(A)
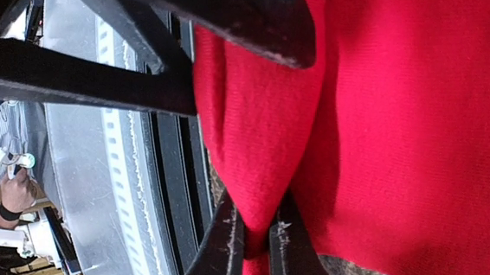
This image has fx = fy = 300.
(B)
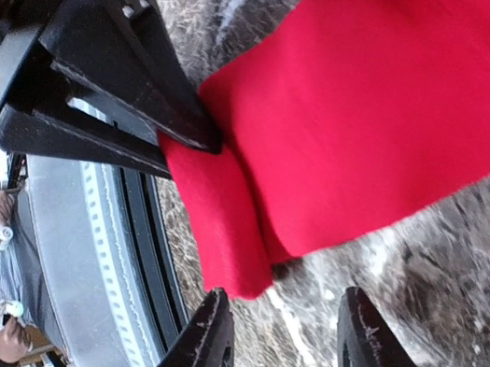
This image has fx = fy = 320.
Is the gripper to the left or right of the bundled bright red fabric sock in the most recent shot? Left.
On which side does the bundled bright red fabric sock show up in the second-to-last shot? Right.
